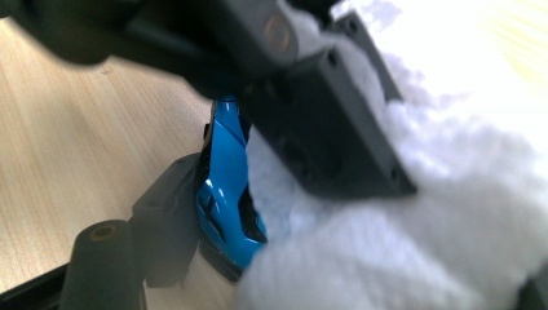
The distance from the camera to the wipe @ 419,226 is 5.5 cm.
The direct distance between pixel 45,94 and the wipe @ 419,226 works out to 16.7 cm.
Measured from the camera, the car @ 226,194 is 8.3 cm away.
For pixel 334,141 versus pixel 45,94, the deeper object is pixel 45,94.
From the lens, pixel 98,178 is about 11.3 cm away.
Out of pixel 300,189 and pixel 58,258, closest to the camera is pixel 300,189.
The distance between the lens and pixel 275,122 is 5.0 cm.
